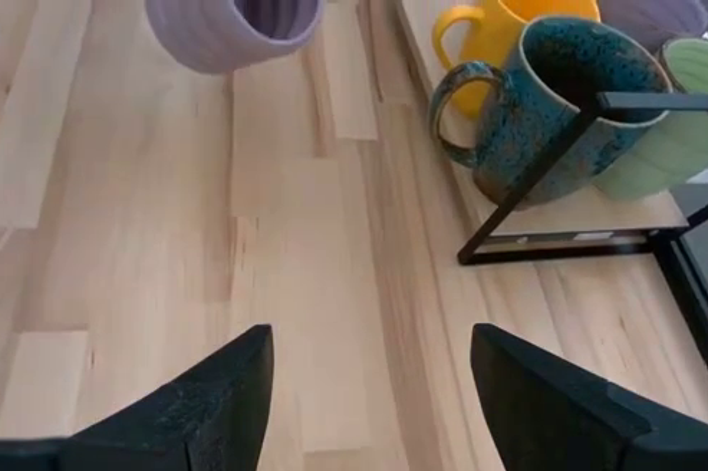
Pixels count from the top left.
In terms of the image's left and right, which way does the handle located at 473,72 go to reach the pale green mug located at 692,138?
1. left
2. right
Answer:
2. right
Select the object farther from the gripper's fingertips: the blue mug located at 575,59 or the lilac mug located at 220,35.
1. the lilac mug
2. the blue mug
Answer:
2. the blue mug
